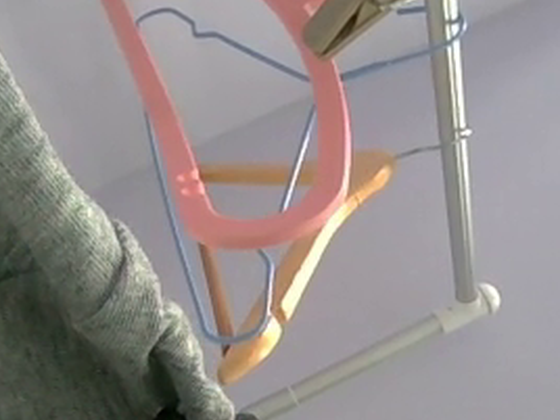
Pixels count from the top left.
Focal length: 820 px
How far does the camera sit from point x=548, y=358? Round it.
78 centimeters

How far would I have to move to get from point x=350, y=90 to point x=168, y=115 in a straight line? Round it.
54 centimeters

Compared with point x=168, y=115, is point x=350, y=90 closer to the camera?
nope

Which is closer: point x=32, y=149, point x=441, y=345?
point x=32, y=149

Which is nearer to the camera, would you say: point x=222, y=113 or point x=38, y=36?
point x=38, y=36

